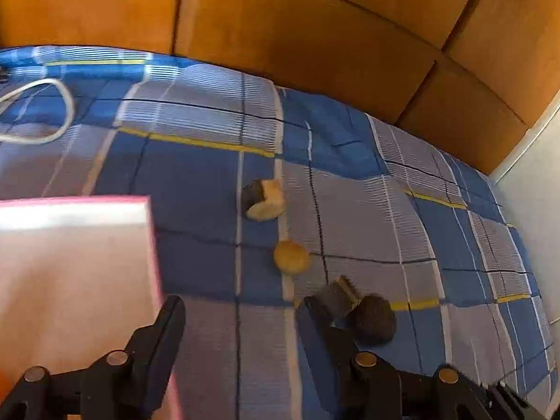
The real width of the small yellowish ball is roughly 0.031 m.
The pink-walled box has a depth from the camera of 0.183 m.
